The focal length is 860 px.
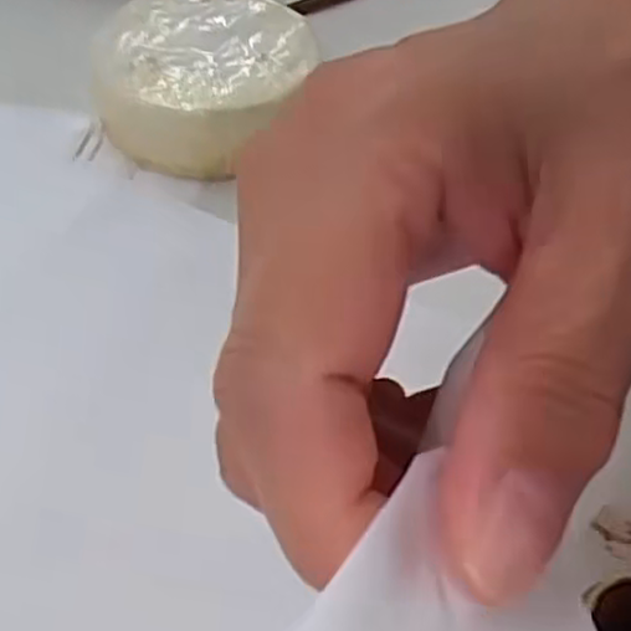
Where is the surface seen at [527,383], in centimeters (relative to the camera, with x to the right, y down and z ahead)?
(2.8, 0.9, 11.4)

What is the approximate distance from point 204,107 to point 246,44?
0.159 feet

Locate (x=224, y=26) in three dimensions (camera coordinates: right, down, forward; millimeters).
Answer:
(-39, -124, 370)

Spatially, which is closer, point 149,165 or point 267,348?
point 267,348

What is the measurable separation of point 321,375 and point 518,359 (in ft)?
0.096

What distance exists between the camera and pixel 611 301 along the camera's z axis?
0.389 feet

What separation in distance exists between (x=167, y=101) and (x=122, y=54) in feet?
0.109

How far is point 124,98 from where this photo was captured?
34.4cm

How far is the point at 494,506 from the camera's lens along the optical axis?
11.0 cm

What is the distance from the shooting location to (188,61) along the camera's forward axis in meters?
0.351

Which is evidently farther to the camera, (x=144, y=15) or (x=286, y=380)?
(x=144, y=15)

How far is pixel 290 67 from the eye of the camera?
353 mm

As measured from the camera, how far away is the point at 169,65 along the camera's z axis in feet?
1.145

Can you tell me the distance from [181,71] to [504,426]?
0.887ft

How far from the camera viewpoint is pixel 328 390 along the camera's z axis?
10.4 centimetres

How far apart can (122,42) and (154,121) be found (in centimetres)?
4.3

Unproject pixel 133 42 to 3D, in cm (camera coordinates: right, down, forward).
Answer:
(-7.5, -11.3, 35.6)

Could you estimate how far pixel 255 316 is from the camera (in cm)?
10.6

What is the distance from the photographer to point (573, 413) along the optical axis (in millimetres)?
114

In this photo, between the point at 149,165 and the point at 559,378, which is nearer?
the point at 559,378

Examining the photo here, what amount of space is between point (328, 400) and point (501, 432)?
0.025 meters
